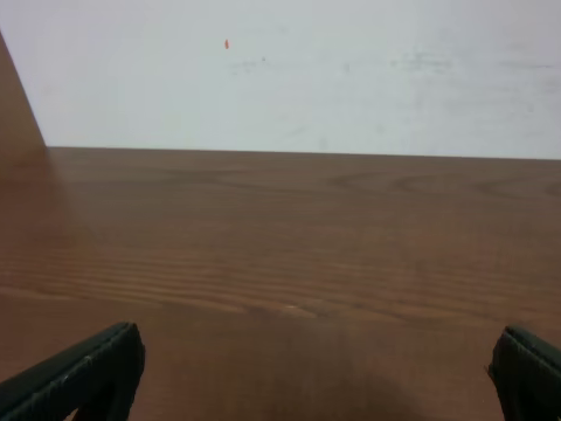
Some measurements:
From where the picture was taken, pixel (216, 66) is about 57.2 cm away.
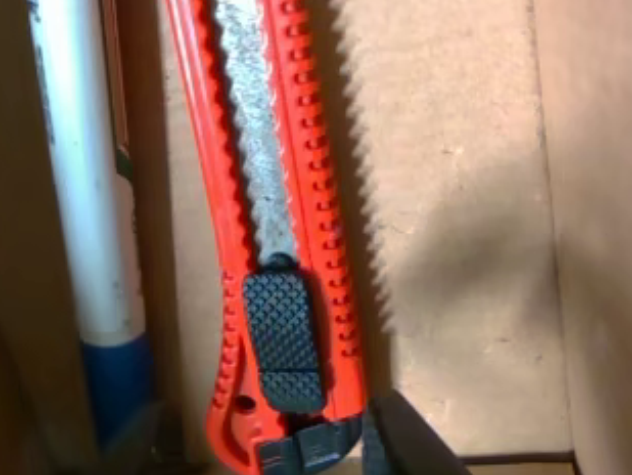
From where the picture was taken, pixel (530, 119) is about 12.0 cm away.
